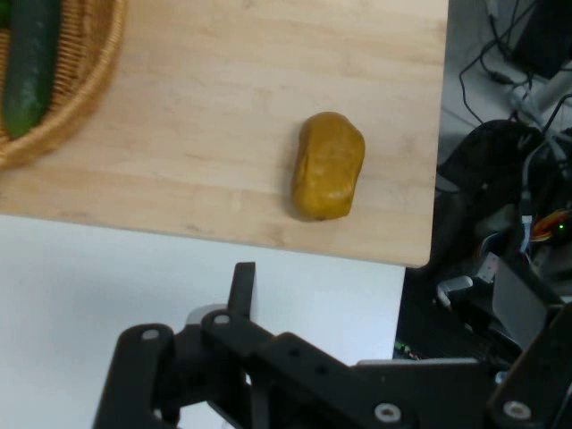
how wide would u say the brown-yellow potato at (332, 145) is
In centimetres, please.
5.1 centimetres

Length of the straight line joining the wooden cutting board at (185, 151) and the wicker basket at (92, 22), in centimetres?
14.8 centimetres

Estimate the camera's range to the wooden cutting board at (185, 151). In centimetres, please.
47.4 centimetres

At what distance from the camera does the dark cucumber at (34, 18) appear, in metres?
0.446 metres

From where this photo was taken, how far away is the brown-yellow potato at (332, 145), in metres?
0.437 metres

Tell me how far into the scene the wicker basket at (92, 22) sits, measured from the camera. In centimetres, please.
49.4 centimetres

